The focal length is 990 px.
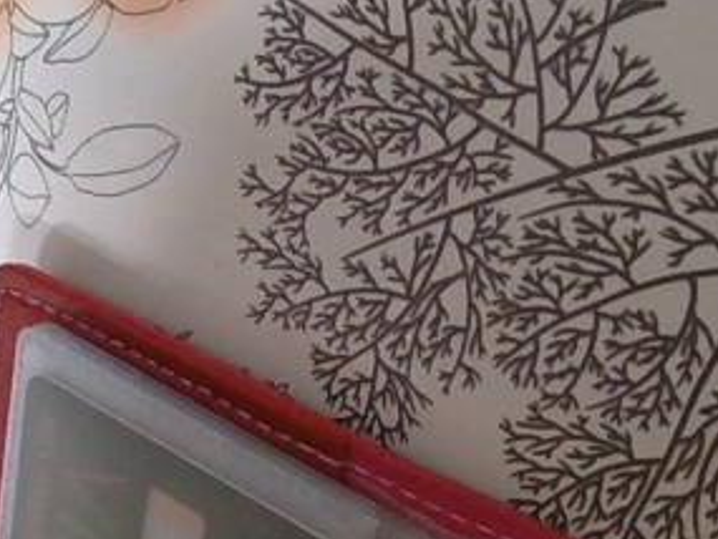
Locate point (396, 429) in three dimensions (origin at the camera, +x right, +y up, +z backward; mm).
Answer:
(4, -17, -104)

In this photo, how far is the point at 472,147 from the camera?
0.095 metres

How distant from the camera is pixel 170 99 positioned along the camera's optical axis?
0.383 ft

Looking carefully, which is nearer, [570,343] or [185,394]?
[570,343]

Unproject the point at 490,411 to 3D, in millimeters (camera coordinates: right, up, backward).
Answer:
(13, -14, -98)

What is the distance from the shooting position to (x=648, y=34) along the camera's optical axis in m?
0.085

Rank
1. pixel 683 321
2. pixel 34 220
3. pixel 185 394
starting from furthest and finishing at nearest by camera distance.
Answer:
pixel 34 220, pixel 185 394, pixel 683 321

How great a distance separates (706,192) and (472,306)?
0.081 feet

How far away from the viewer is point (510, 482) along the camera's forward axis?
97 millimetres

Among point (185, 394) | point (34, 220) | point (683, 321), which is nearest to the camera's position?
point (683, 321)

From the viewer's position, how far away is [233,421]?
0.109m

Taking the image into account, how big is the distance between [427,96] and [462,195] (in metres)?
0.010

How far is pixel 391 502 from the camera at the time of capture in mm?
98

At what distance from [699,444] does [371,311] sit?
3.5cm

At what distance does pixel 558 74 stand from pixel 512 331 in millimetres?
24

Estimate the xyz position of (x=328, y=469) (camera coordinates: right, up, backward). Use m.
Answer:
(-0.003, -0.021, -0.102)

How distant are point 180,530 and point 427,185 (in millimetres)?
48

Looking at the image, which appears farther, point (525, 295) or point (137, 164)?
point (137, 164)

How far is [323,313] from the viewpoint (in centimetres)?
10.8

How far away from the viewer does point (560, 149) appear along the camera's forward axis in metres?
0.090

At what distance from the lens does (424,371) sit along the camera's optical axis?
10.1 cm

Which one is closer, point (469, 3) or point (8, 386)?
point (469, 3)
